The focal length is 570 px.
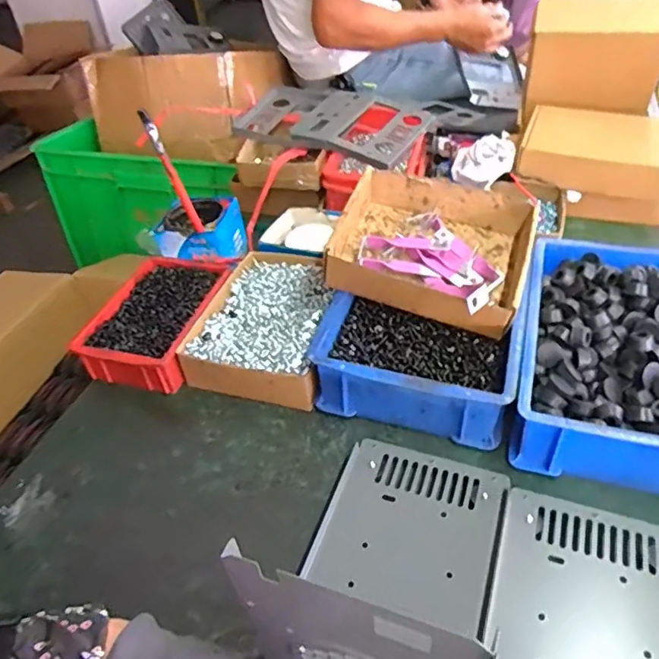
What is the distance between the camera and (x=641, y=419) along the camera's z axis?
519 mm

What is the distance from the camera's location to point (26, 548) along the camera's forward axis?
21.49 inches

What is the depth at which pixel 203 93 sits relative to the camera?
120.0 cm

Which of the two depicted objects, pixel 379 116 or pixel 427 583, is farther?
pixel 379 116

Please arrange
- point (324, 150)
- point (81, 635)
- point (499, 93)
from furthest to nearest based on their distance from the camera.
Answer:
1. point (499, 93)
2. point (324, 150)
3. point (81, 635)

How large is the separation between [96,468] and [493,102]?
107.6cm

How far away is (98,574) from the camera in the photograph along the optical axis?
1.708 feet

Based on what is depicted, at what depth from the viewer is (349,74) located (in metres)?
1.222

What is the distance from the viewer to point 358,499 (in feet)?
1.761

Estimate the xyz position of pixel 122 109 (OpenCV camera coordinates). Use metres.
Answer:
(-0.463, -0.492, 1.268)

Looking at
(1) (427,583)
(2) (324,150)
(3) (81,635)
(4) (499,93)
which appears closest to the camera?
(3) (81,635)

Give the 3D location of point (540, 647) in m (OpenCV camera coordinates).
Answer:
(0.160, 0.241, 0.428)

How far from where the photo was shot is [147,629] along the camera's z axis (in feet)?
1.283

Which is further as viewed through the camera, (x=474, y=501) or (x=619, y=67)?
(x=619, y=67)

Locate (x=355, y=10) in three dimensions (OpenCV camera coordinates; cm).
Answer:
(4.9, -59.2, 105.1)

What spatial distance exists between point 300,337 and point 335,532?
24.0 cm

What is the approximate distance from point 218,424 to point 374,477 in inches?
7.58

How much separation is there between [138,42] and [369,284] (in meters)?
1.113

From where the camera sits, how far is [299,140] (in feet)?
2.953

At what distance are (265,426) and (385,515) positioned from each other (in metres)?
0.172

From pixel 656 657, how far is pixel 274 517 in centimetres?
32.6

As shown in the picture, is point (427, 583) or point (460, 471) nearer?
point (427, 583)

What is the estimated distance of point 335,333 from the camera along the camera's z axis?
631 millimetres
